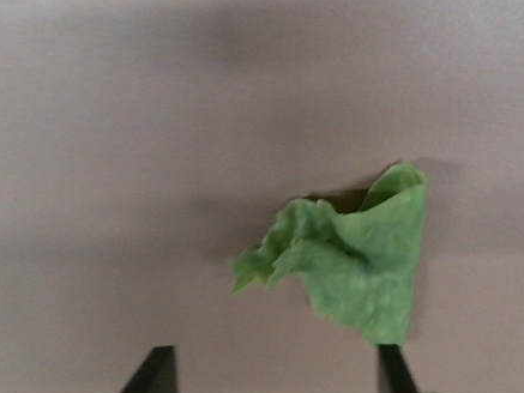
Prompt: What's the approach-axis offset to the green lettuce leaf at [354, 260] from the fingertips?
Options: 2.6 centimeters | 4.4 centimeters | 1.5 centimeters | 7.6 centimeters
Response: 7.6 centimeters

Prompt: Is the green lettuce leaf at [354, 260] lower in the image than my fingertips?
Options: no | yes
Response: no

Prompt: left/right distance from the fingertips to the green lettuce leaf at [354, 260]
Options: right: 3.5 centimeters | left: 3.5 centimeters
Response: right: 3.5 centimeters

